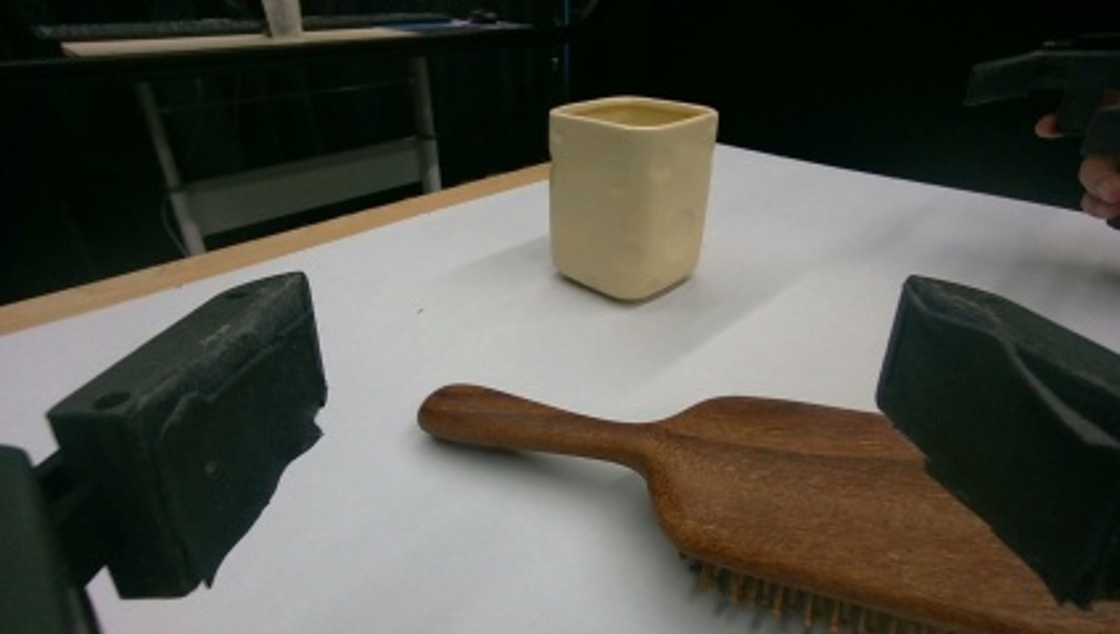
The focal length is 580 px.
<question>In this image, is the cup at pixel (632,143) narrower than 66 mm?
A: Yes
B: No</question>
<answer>B</answer>
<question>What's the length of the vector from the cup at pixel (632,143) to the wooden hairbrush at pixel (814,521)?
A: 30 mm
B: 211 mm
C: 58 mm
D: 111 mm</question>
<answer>B</answer>
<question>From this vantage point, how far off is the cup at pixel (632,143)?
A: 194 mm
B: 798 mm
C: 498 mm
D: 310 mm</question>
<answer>D</answer>
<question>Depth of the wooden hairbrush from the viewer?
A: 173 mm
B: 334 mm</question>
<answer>A</answer>
